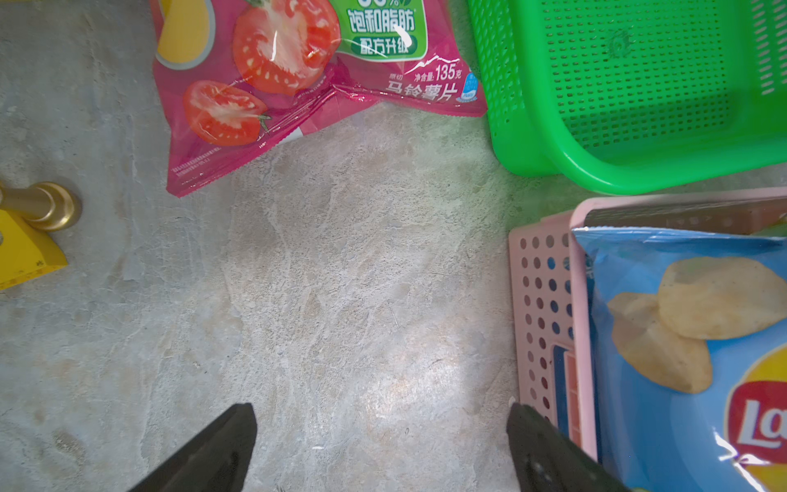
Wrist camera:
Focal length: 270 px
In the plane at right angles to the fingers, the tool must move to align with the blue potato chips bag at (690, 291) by 15.3 centimeters to the right and 1.2 centimeters up.
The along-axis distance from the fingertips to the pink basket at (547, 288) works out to 10.2 centimeters.
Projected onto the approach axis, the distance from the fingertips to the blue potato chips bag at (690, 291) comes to 5.3 centimeters.
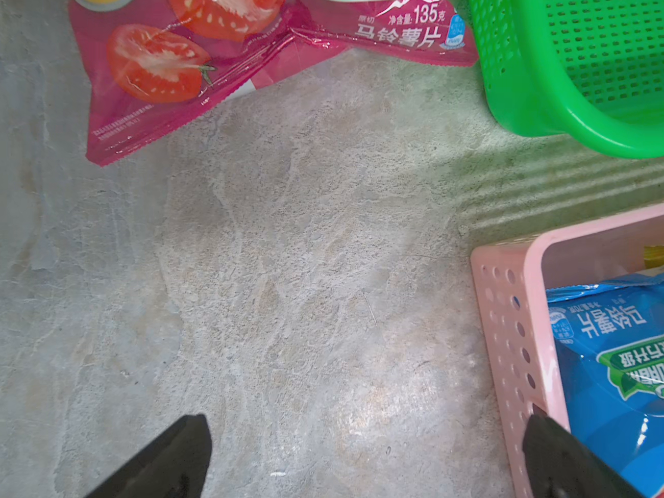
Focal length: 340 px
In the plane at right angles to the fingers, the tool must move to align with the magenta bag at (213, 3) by 6.4 centimeters to the left and 10.3 centimeters up.
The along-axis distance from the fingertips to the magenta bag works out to 10.2 centimeters.
